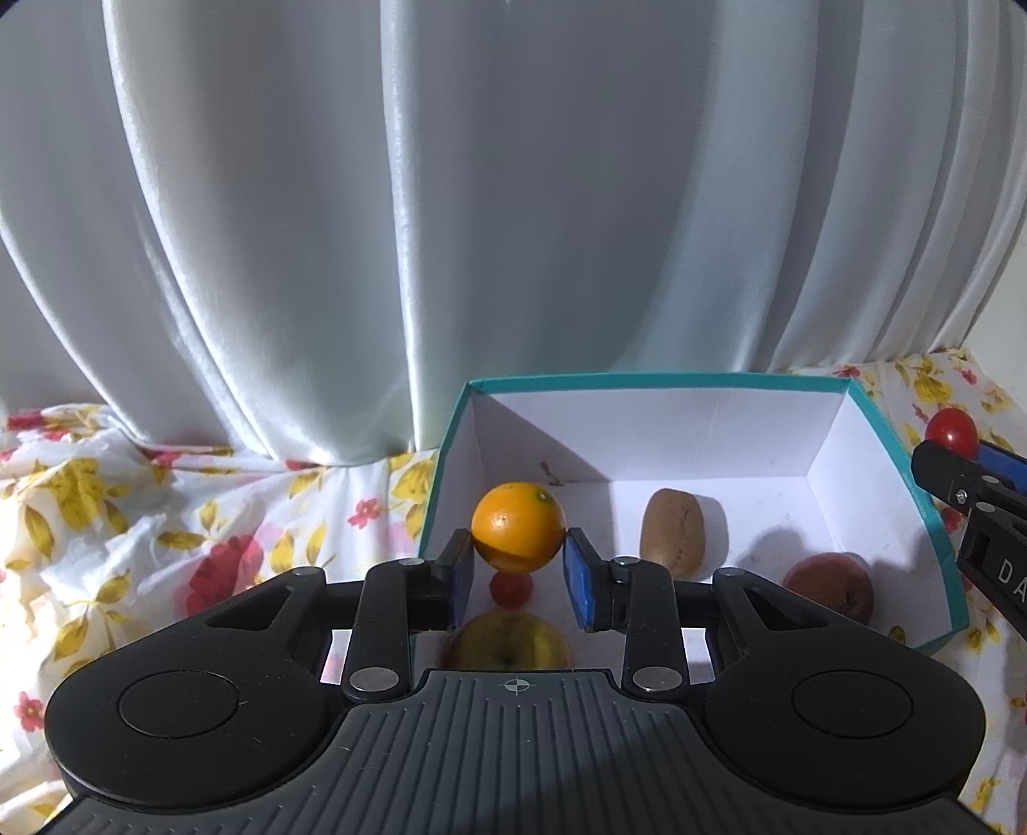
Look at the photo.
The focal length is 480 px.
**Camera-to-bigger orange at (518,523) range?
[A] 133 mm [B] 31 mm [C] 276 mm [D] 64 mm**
A

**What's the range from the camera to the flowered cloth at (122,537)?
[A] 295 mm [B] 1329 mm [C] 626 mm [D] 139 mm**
A

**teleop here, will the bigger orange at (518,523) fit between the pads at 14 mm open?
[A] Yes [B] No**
B

